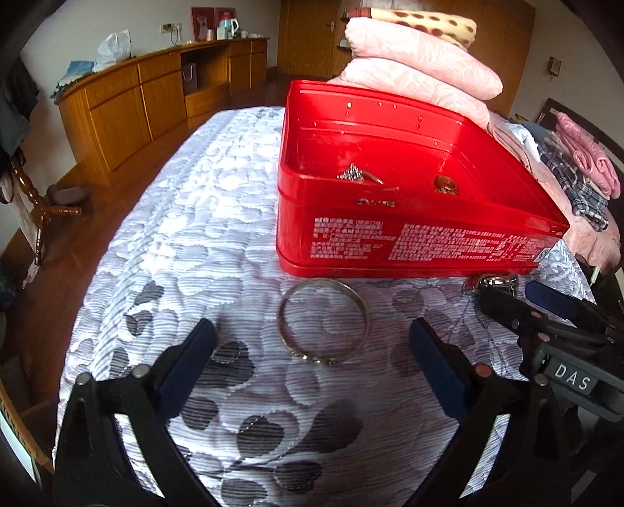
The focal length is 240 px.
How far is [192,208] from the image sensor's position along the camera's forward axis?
0.564ft

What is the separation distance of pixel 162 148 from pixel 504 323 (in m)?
1.69

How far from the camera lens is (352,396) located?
100mm

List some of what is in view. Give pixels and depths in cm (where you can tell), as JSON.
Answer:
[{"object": "quilt", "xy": [194, 218], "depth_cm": 16.5}, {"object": "bangle", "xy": [323, 320]}]

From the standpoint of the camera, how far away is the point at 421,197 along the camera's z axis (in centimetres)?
9.5

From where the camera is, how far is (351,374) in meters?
0.11

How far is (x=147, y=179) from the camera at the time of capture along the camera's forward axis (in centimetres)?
101.4

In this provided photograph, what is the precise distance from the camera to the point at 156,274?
131 millimetres

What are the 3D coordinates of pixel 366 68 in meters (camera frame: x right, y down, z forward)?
(0.206, -0.722, 0.700)

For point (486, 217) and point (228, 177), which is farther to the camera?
point (228, 177)

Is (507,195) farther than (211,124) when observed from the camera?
No

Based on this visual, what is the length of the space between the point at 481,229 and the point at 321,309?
103 mm

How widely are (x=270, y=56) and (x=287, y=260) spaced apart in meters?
4.03

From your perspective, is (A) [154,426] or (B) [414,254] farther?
(B) [414,254]

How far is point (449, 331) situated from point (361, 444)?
0.279ft

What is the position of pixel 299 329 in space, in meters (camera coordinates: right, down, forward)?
(-0.007, 0.038, 0.121)

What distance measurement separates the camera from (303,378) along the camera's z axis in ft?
0.34

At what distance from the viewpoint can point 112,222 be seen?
816 mm
